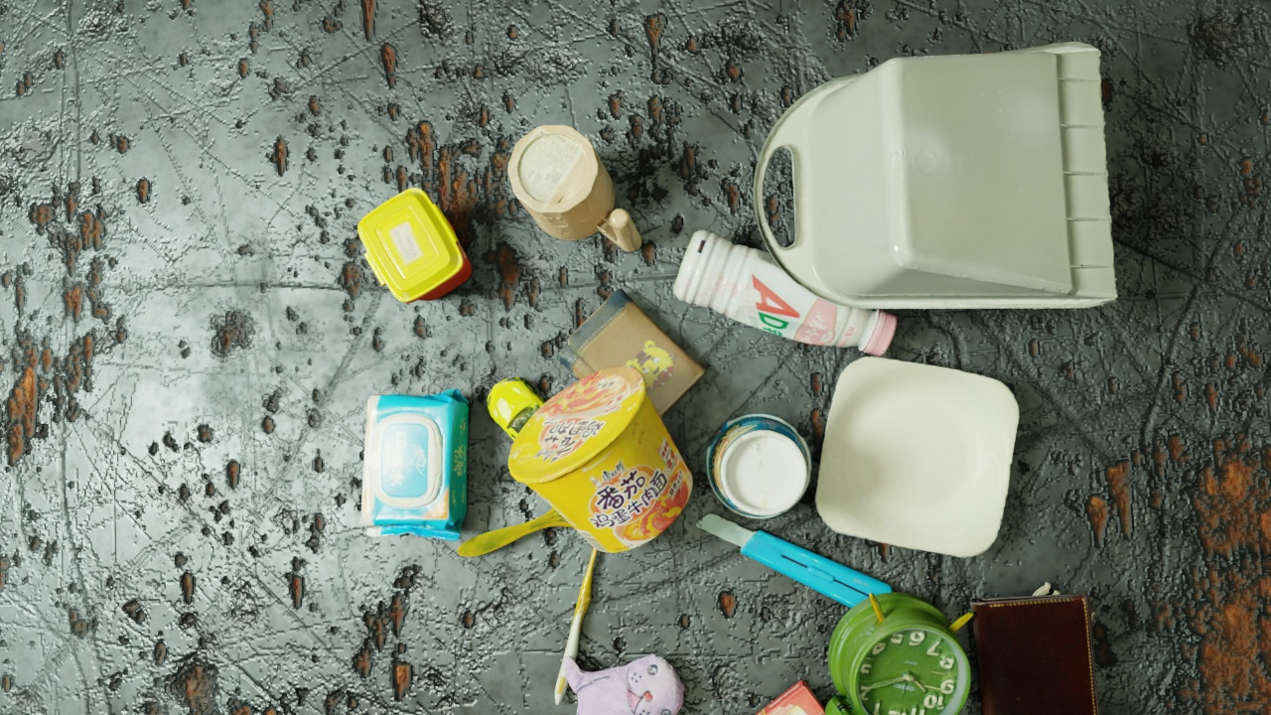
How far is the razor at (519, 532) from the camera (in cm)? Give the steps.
Opposite edges: (457, 552), (562, 517)
Physical size across the view ≈ 10.4 cm
Size in pixels = √((562 - 457)² + (552 - 517)²) = 111 px
Focal length ≈ 910 px
Distance = focal length · physical size / size in pixels = 910 · 10.4 / 111 = 85.3 cm
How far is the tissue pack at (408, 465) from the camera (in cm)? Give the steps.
Opposite edges: (415, 395), (415, 535)
Physical size across the view ≈ 12.9 cm
Size in pixels = 535 - 395 = 140 px
Distance = focal length · physical size / size in pixels = 910 · 12.9 / 140 = 83.8 cm
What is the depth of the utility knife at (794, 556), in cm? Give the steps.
Opposite edges: (699, 519), (876, 595)
Physical size across the view ≈ 17.5 cm
Size in pixels = √((876 - 699)² + (595 - 519)²) = 193 px
Distance = focal length · physical size / size in pixels = 910 · 17.5 / 193 = 82.5 cm
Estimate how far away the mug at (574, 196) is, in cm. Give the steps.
Opposite edges: (546, 124), (626, 252)
Physical size across the view ≈ 13.6 cm
Size in pixels = √((626 - 546)² + (252 - 124)²) = 151 px
Distance = focal length · physical size / size in pixels = 910 · 13.6 / 151 = 82.0 cm
